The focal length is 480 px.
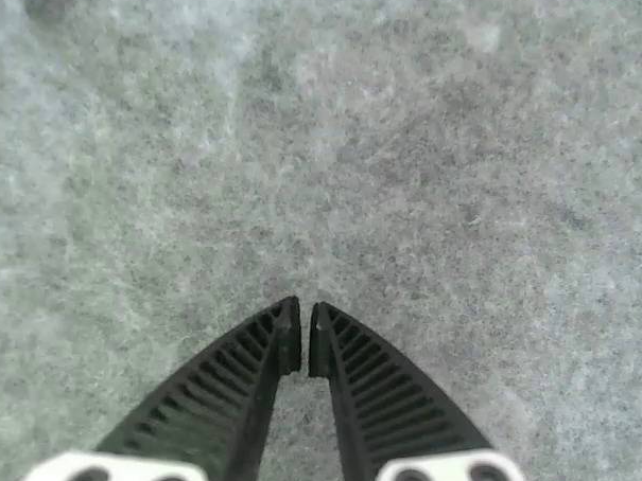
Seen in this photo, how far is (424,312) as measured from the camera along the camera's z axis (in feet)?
0.464

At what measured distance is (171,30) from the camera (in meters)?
0.129

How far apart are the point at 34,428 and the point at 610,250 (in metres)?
0.172

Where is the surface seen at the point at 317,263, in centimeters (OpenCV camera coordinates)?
(-0.1, 0.6, 13.6)

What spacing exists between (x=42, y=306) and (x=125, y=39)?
0.237ft

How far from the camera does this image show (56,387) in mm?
124

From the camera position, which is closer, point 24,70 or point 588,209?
point 24,70

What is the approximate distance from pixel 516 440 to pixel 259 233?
99mm

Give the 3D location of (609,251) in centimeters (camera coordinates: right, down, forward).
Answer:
(9.1, 0.3, 15.2)

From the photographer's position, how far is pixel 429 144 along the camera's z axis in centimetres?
14.2

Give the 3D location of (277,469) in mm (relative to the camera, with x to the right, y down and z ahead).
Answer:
(-12, 63, 134)

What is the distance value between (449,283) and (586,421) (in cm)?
6.2

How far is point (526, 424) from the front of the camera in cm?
14.7

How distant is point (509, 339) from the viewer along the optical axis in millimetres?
146

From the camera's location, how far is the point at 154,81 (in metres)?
0.127

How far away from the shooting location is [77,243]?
0.125 meters

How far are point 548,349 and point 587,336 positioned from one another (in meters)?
0.014

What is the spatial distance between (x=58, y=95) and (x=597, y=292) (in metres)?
0.165

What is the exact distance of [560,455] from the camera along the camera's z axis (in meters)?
0.149
